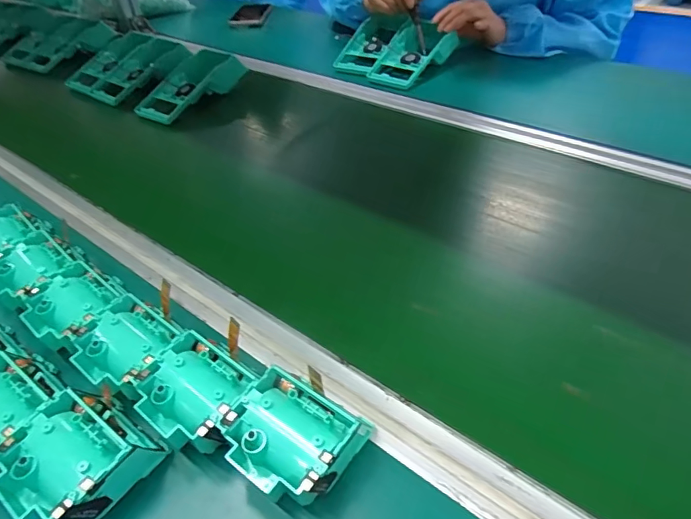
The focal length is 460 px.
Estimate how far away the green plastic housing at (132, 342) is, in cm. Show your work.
Endpoints: (152, 308), (92, 384)
Actual size ~ 7.5 cm
Size in the image = sqrt((152 - 92)**2 + (384 - 308)**2) = 97 px
Depth = focal length * actual size / size in the image = 460 * 7.5 / 97 = 35.6 cm
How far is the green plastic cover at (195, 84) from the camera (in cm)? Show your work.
Endpoints: (136, 114), (237, 59)
Actual size ~ 18.6 cm
Size in the image = sqrt((237 - 136)**2 + (114 - 59)**2) = 115 px
Depth = focal length * actual size / size in the image = 460 * 18.6 / 115 = 74.4 cm
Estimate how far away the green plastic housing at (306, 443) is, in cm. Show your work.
Endpoints: (239, 399), (341, 476)
Actual size ~ 8.4 cm
Size in the image = sqrt((341 - 239)**2 + (476 - 399)**2) = 128 px
Depth = focal length * actual size / size in the image = 460 * 8.4 / 128 = 30.2 cm
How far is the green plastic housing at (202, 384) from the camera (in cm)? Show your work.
Endpoints: (227, 353), (163, 439)
Actual size ~ 7.6 cm
Size in the image = sqrt((227 - 163)**2 + (439 - 353)**2) = 107 px
Depth = focal length * actual size / size in the image = 460 * 7.6 / 107 = 32.7 cm
